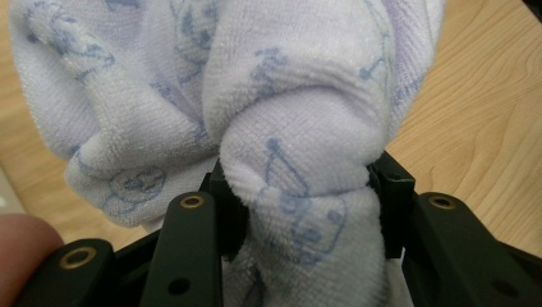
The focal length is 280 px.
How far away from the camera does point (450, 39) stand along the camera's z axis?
26.1cm

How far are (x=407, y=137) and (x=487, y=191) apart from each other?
3.16 inches

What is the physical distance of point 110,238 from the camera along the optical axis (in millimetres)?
179

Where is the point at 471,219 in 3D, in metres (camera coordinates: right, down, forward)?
(0.049, 0.016, 0.067)

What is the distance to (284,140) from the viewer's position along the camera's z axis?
0.212 ft

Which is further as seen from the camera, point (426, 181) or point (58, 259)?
point (426, 181)

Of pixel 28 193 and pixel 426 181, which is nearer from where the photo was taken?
pixel 28 193

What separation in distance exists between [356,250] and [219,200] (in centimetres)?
3.9

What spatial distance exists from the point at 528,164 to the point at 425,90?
110mm

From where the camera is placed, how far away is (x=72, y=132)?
0.308ft

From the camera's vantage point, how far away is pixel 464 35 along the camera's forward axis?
10.42 inches

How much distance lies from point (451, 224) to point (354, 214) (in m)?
0.02

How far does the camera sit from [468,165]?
0.755 feet

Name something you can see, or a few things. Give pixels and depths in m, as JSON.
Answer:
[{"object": "towel", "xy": [301, 192], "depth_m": 0.065}]

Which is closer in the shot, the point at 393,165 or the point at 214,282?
the point at 214,282

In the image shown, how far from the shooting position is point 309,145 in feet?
0.21

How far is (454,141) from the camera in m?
0.23

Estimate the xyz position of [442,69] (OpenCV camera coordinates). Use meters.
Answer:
(0.158, -0.076, 0.251)
